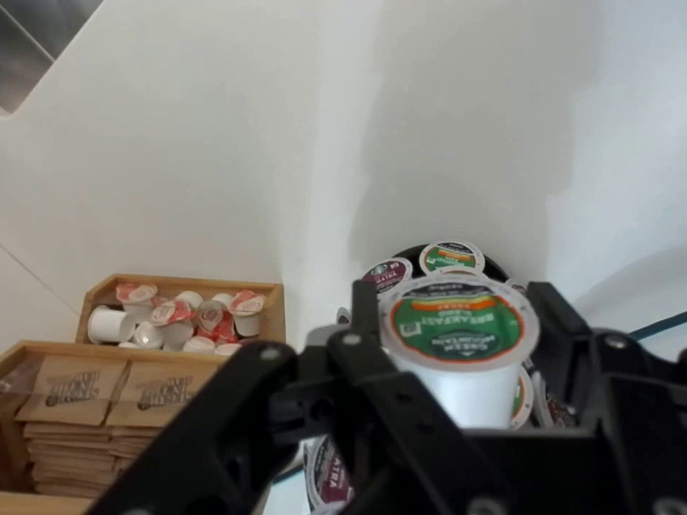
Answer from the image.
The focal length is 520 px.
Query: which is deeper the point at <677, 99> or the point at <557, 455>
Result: The point at <677, 99>
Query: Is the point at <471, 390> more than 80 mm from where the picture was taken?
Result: Yep
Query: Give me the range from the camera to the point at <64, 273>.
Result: About 512 mm
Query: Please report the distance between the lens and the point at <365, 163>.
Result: About 443 mm
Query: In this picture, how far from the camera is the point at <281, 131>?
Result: About 442 mm
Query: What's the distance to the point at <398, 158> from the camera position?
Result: About 438 mm
